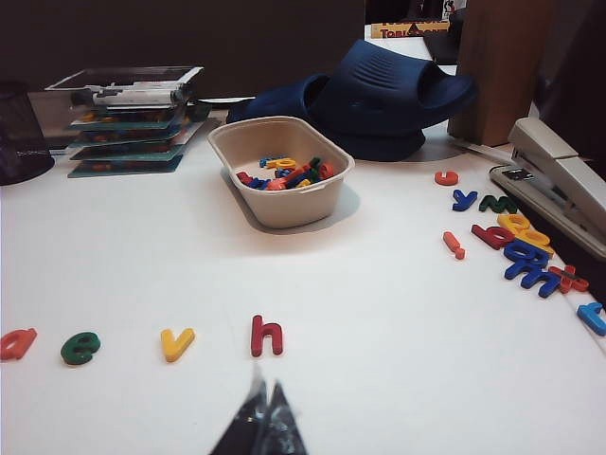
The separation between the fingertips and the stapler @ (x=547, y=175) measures 371 millimeters.
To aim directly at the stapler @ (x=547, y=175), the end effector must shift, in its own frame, down.
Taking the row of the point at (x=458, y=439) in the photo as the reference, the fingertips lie above it.
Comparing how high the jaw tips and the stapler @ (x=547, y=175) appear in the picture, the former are lower.
